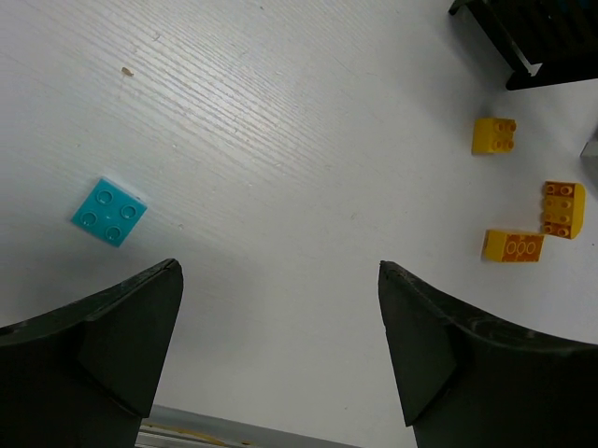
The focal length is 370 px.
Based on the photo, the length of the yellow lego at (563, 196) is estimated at 61 millimetres.
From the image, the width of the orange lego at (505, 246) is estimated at 32 millimetres.
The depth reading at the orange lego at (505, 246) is 376 millimetres.
